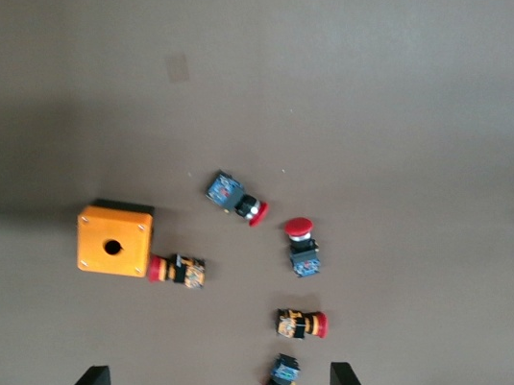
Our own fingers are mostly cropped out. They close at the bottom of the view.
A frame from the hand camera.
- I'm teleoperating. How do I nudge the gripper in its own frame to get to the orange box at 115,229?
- 14.2 cm left, 4.1 cm up, 27.4 cm forward.
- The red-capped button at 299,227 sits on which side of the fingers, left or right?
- Right.
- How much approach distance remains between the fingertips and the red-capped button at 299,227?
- 33.5 cm.
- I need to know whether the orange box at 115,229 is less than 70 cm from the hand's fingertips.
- Yes.
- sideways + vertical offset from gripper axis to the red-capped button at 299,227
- 8.0 cm right, 3.9 cm up.
